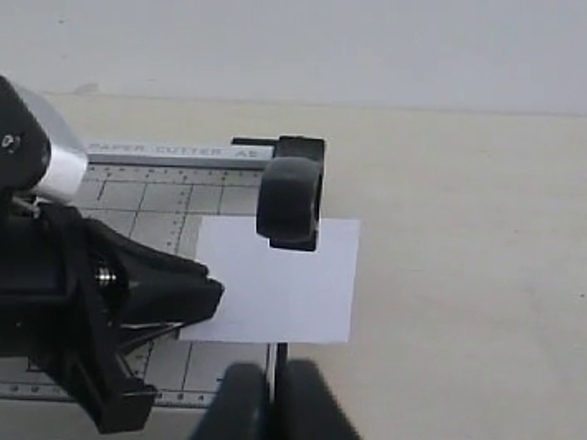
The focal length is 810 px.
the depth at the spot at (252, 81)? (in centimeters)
approx. 68.7 centimeters

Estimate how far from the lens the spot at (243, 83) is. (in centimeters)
approx. 68.9 centimeters

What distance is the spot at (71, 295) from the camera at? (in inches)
approx. 12.8 inches

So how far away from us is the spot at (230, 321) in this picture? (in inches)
approx. 16.7 inches

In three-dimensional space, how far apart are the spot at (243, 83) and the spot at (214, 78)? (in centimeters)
approx. 2.6 centimeters

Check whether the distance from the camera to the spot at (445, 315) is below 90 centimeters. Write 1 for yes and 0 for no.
1

